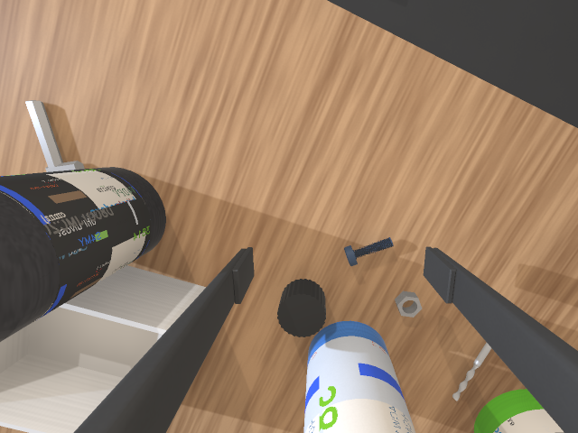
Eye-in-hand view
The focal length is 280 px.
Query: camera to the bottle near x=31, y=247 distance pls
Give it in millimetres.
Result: ~96 millimetres
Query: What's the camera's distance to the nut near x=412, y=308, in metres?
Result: ~0.165 metres
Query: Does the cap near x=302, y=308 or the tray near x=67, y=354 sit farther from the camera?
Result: The tray
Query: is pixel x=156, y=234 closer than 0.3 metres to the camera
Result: Yep
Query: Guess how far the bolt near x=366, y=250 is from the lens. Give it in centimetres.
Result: ~15.5 centimetres
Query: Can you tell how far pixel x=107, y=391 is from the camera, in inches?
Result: ~7.3 inches
